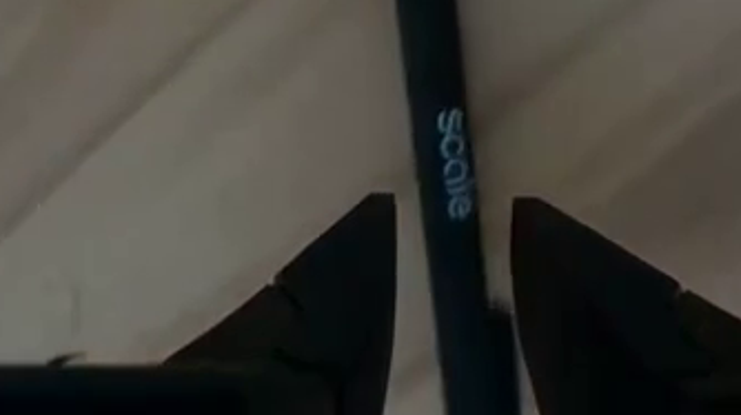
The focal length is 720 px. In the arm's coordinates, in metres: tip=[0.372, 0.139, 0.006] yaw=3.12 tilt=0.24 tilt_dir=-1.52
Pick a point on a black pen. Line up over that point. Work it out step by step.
Black pen: at (427, 129)
Spot straight below the gripper: (462, 222)
Gap right in the image: about -0.005 m
Gap up in the image: about 0.015 m
Image right, in the arm's axes = (cos(yaw), sin(yaw)) = (cos(3.12), sin(3.12)) = (-1.000, 0.022)
Image up, in the arm's axes = (-sin(yaw), cos(yaw)) = (-0.022, -1.000)
Move = gap right * image right + gap up * image up = -0.005 * (-1.000, 0.022) + 0.015 * (-0.022, -1.000) = (0.005, -0.015) m
Target = tip + move = (0.372, 0.139) + (0.005, -0.015) = (0.377, 0.124) m
Distance to move = sqrt(0.005^2 + (-0.015)^2) = 0.016 m
Lined up before the move (within 0.02 m)? 0.016 < 0.02, so yes
